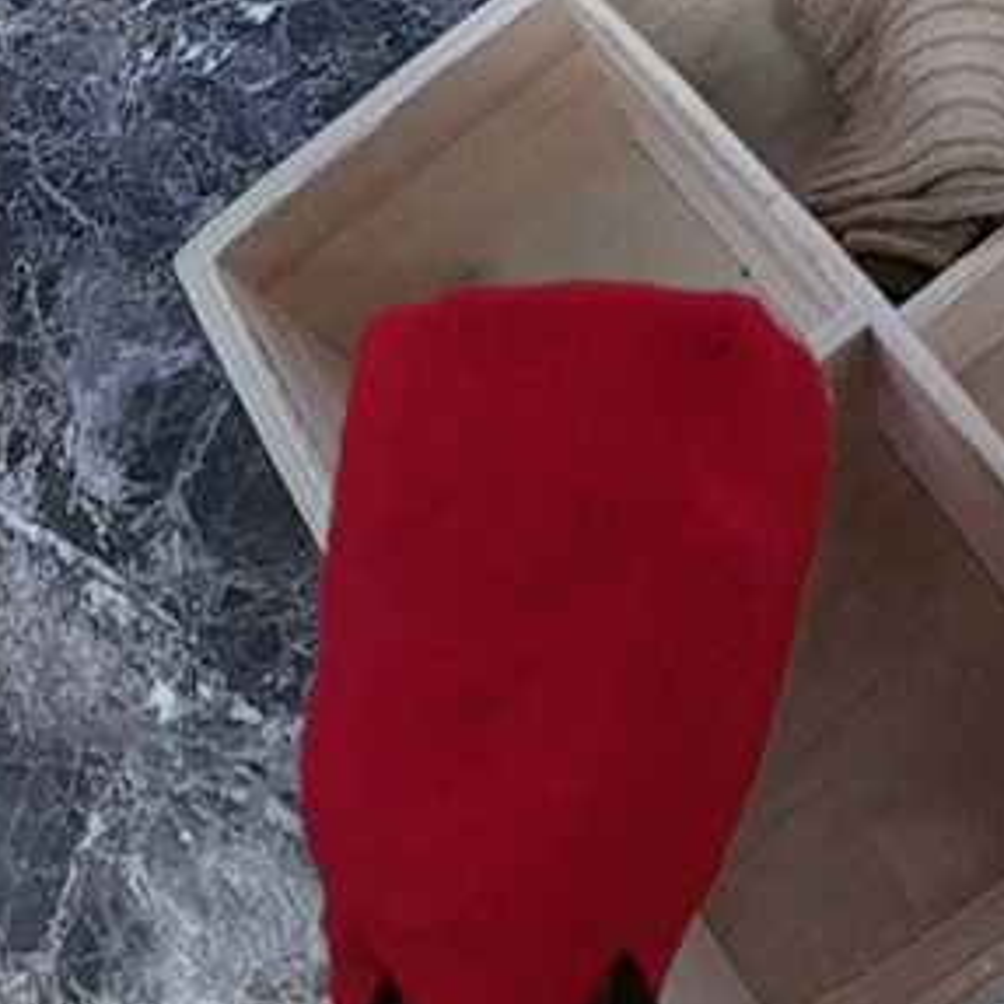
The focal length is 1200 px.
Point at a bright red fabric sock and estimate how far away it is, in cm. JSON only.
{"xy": [578, 491], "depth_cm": 8.8}
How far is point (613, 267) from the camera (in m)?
0.22
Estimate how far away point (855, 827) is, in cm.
17.3
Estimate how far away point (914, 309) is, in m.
0.16
